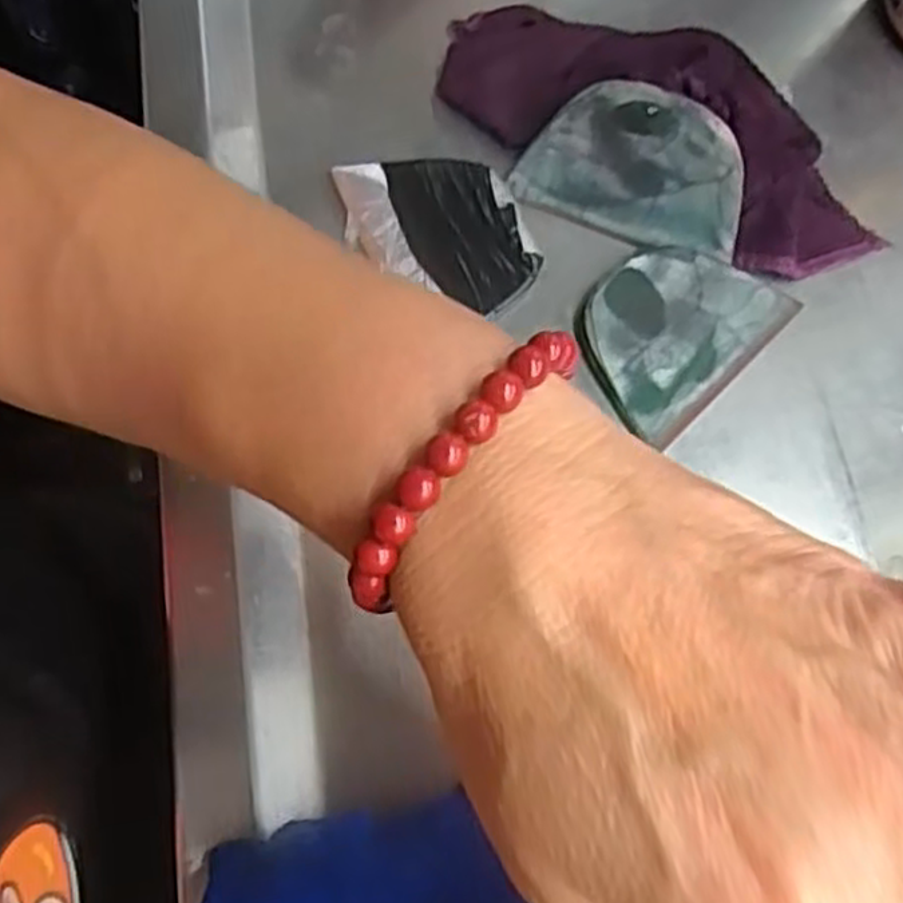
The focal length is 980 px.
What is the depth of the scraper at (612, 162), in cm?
36.8
